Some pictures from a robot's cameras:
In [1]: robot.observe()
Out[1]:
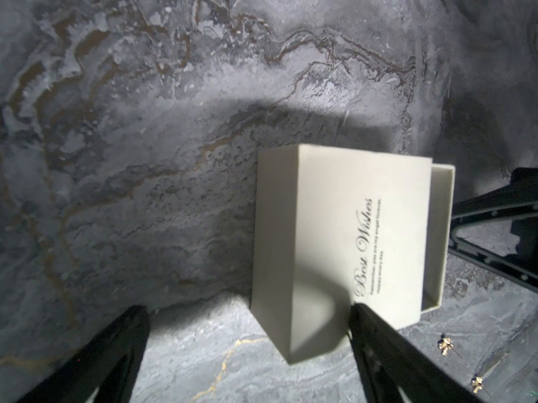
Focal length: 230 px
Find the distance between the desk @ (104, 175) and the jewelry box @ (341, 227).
~8.8 cm

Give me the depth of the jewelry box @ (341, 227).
~8.7 cm

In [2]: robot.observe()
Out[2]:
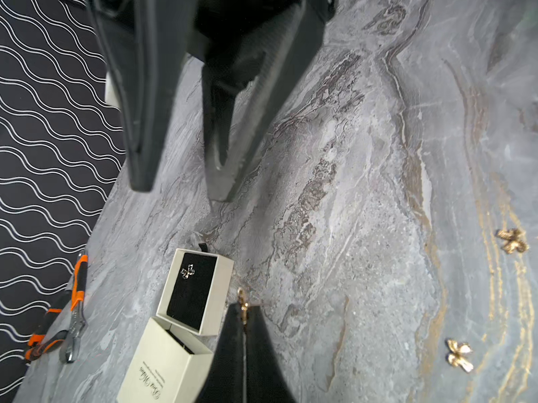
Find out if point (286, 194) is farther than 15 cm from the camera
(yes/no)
yes

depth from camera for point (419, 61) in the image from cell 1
~14.2 cm

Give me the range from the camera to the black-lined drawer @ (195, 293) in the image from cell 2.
~25.6 cm

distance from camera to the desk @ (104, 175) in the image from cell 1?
~7.5 cm

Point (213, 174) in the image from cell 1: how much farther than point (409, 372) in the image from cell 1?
~2.3 cm

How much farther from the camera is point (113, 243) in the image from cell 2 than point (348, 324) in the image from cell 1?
33.9 cm

